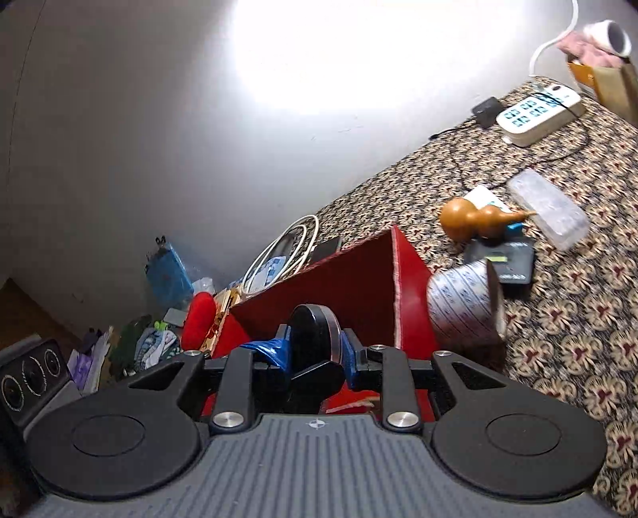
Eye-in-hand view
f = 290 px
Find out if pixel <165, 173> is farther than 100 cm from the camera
nope

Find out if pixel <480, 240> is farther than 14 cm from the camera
yep

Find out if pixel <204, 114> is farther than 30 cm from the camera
yep

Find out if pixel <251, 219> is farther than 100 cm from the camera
nope

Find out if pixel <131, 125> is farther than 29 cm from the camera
yep

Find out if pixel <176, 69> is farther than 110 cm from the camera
nope

